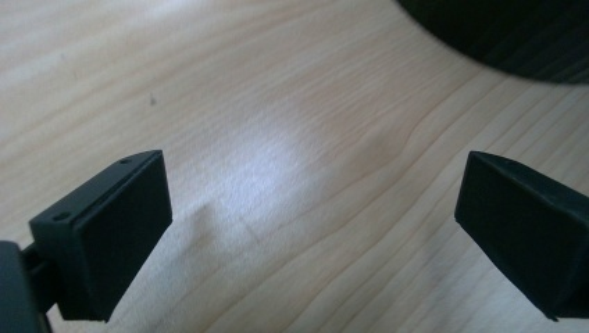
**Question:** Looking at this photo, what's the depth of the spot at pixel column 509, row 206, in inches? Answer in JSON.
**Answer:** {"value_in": 2.8}

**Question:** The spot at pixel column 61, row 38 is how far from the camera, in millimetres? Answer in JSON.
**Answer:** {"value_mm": 144}

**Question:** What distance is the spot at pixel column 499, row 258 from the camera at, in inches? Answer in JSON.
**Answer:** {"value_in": 3.0}

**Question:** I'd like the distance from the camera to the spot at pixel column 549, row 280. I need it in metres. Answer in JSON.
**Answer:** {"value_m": 0.063}

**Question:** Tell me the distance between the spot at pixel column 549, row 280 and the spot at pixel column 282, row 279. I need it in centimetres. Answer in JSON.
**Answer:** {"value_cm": 8.2}

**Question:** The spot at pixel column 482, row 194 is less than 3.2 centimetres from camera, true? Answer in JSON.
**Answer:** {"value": false}

